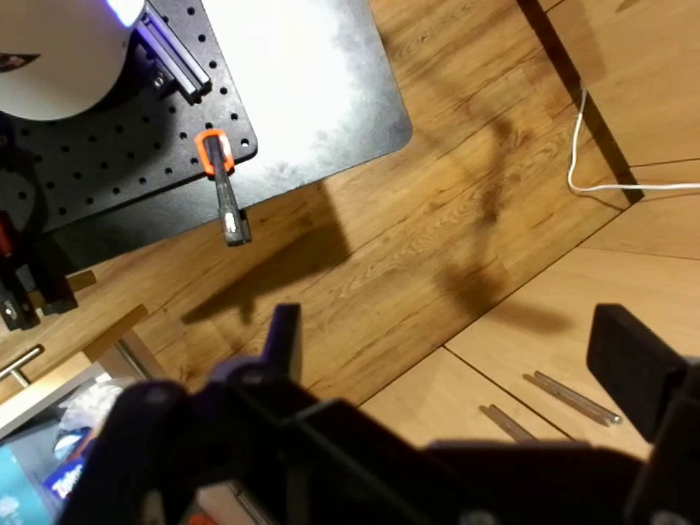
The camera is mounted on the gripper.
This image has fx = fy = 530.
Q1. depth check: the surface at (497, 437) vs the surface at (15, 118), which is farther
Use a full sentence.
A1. From the camera's viewpoint, the farther of the surface at (497, 437) and the surface at (15, 118) is the surface at (497, 437).

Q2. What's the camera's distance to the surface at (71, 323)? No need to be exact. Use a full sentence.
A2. Seen from the camera, the surface at (71, 323) lies at a depth of 1244mm.

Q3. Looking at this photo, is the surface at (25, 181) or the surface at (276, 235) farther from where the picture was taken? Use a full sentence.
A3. Measured from the camera, the farther of the surface at (25, 181) and the surface at (276, 235) is the surface at (276, 235).

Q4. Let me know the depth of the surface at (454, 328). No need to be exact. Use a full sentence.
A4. The distance between the lens and the surface at (454, 328) is 1456mm.

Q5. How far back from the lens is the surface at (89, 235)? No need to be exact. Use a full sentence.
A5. The depth of the surface at (89, 235) is 528mm.

